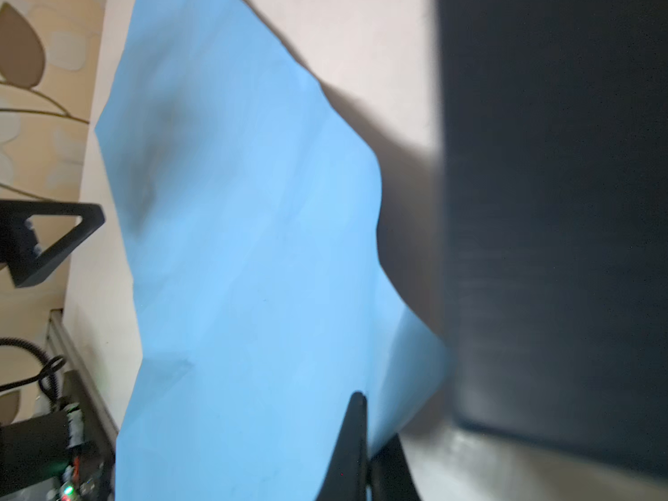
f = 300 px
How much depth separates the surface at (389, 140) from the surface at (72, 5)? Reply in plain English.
My estimate is 430 millimeters.
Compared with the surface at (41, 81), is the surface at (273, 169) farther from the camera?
no
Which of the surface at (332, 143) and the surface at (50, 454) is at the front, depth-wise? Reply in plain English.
Should be the surface at (332, 143).
